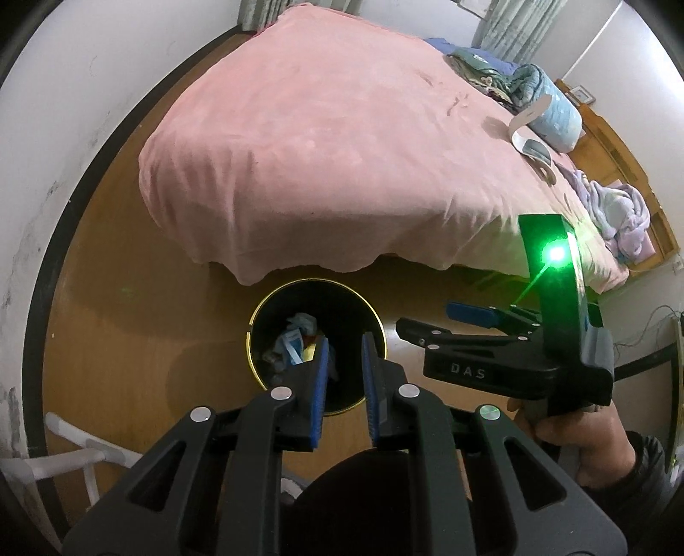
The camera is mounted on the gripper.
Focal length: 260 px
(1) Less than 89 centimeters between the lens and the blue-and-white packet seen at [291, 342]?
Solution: yes
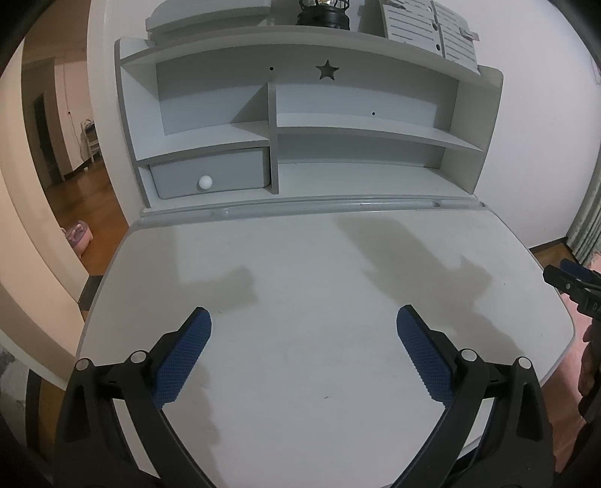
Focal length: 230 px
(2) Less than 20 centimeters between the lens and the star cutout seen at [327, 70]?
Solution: no
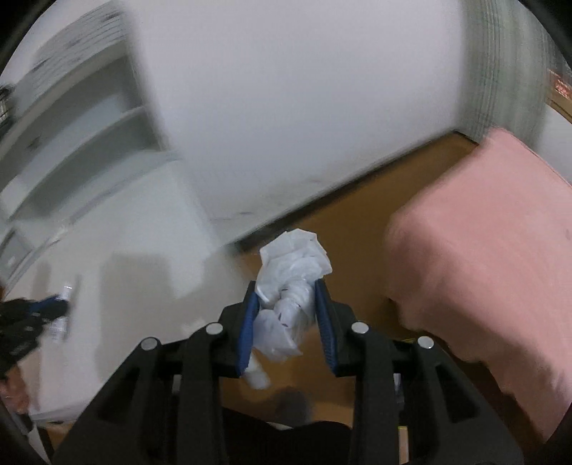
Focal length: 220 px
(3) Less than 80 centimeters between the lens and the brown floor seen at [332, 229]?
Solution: no
